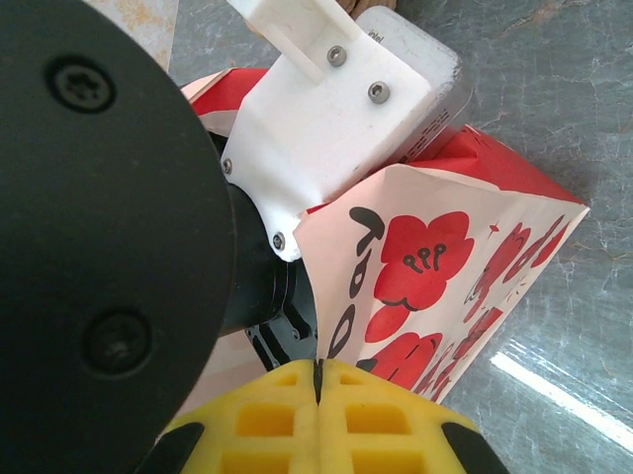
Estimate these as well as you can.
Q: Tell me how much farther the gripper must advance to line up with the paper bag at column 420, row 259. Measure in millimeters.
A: 49 mm
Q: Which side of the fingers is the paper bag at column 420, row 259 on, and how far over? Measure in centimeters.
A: right 3.5 cm
